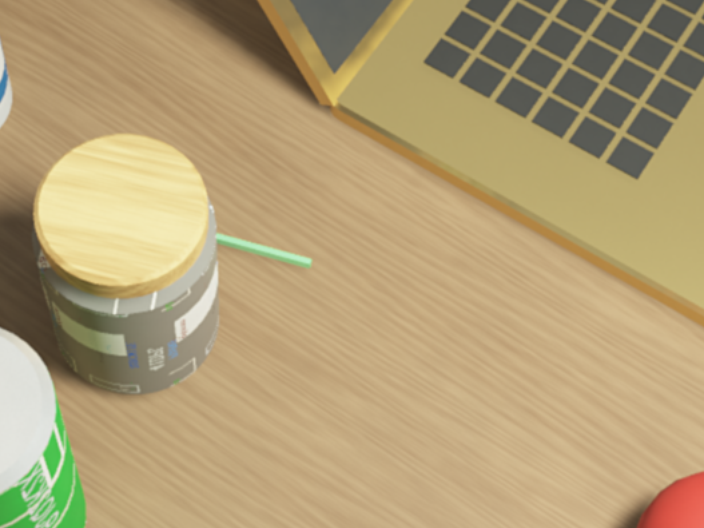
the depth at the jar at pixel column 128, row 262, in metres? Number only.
0.558
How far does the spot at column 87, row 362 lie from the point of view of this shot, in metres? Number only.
0.621
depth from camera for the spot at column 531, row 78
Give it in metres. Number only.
0.715
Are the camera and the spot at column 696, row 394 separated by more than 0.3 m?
yes
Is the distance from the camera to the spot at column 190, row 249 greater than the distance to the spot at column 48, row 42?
no
